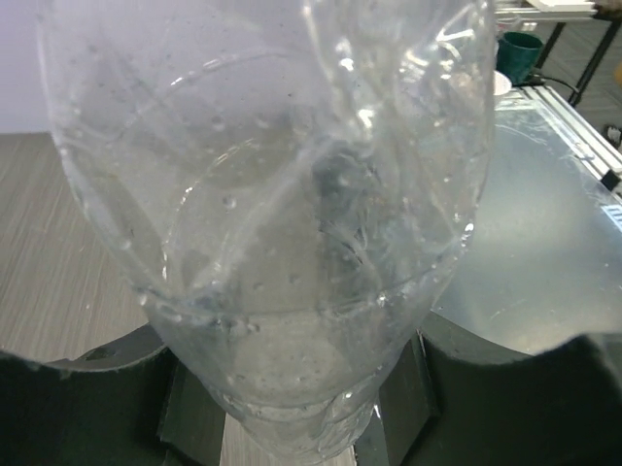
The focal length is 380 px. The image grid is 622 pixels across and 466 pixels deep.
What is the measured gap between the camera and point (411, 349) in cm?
9.0

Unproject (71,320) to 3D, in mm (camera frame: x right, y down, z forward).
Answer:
(-284, 101, 446)

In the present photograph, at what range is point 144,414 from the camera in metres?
0.06

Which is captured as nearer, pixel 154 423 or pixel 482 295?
pixel 154 423

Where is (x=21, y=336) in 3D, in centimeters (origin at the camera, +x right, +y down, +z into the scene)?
(-33.1, 11.5, 43.0)

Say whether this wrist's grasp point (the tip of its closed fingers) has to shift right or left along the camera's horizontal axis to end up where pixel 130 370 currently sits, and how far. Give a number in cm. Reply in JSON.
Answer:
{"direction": "left", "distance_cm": 2.5}

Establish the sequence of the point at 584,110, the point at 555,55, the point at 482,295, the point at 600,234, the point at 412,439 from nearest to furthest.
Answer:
the point at 412,439, the point at 482,295, the point at 600,234, the point at 584,110, the point at 555,55

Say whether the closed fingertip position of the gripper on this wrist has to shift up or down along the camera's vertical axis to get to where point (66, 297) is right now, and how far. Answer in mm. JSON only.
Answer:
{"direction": "down", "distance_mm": 59}

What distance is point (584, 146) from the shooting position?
72.7 cm

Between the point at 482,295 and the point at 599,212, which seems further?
the point at 599,212

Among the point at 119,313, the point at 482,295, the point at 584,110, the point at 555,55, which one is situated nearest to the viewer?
the point at 119,313

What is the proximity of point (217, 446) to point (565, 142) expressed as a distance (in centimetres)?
84.3

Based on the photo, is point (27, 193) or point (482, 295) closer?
point (482, 295)

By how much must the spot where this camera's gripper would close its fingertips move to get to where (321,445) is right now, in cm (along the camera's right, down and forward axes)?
(0.5, 2.5, -7.1)

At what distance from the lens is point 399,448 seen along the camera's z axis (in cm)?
9.9

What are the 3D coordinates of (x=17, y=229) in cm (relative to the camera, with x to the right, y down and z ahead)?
(-41.6, -0.8, 53.2)

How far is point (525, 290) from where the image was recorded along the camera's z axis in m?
0.50

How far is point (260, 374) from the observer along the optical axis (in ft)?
0.19

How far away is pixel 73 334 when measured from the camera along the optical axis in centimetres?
43.4

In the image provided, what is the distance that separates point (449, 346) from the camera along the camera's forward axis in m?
0.08

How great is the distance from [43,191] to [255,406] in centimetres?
66.8

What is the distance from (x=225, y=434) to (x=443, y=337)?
357 millimetres

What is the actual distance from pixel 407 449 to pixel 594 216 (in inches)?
26.33

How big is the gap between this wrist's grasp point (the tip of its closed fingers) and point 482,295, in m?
0.41

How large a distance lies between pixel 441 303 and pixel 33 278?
1.709 feet

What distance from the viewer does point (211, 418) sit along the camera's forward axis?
0.10 metres

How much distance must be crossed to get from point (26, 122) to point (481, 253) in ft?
2.70
